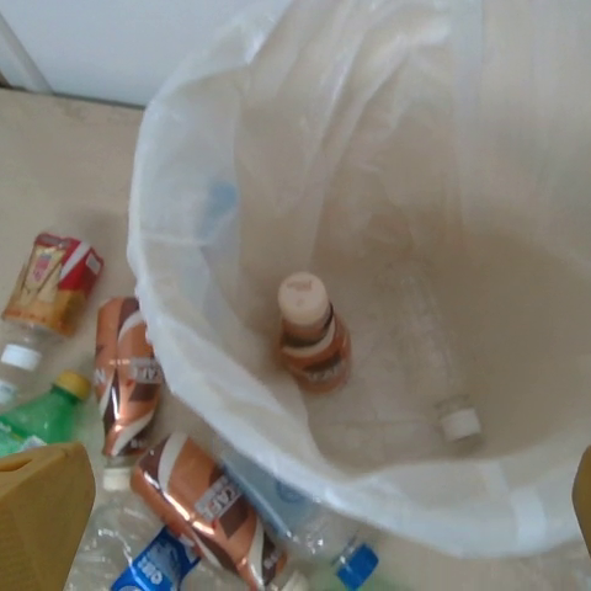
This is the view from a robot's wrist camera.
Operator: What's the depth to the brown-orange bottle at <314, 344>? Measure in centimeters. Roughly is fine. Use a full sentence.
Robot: The z-distance from the camera to the brown-orange bottle at <314, 344> is 35 centimeters.
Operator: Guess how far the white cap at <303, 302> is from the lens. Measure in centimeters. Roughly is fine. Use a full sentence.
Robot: In this image, the depth of the white cap at <303, 302> is roughly 31 centimeters.
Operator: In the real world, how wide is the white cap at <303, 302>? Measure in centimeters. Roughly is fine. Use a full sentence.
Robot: A grasp on the white cap at <303, 302> requires a jaw opening of about 3 centimeters.
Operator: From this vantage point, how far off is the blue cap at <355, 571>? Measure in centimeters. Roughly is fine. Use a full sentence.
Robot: The blue cap at <355, 571> has a depth from the camera of 36 centimeters.
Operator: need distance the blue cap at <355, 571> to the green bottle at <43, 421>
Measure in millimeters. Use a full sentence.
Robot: The estimated distance from the green bottle at <43, 421> to the blue cap at <355, 571> is 283 millimeters.
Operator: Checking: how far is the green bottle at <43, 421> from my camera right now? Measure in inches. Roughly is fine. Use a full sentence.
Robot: Along the camera's viewing axis, the green bottle at <43, 421> is 16 inches out.
